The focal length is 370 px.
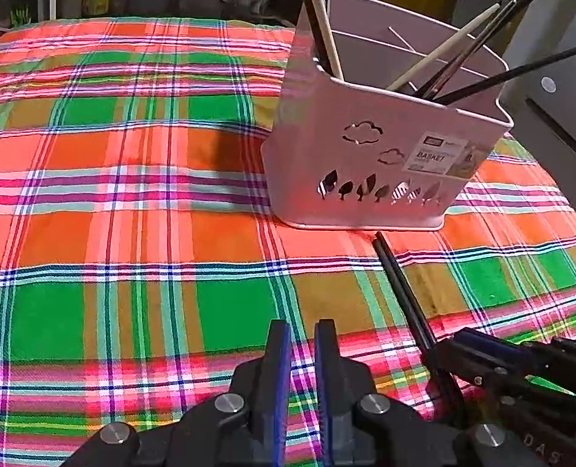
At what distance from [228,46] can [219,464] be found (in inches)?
19.16

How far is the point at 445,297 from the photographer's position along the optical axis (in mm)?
244

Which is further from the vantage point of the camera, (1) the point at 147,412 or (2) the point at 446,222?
(2) the point at 446,222

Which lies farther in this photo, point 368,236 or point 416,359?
point 368,236

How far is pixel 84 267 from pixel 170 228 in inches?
2.34

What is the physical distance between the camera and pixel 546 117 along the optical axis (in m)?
0.991

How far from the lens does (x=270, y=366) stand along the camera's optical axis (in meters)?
0.097

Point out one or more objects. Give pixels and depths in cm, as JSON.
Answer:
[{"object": "plaid cloth", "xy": [69, 203], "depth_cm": 21.2}, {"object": "pink plastic basket", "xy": [390, 149], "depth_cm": 22.0}]

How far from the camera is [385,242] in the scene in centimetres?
26.5

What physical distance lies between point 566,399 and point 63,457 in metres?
0.235

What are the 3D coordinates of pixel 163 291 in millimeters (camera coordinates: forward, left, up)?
(197, 69, -32)

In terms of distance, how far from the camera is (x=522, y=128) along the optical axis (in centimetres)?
108.0

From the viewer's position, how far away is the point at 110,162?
0.244 m

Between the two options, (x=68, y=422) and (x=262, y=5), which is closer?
(x=68, y=422)

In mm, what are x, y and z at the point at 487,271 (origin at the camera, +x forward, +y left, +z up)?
(272, -163, -32)

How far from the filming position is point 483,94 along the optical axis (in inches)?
9.41

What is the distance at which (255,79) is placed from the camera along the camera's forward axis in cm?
35.0
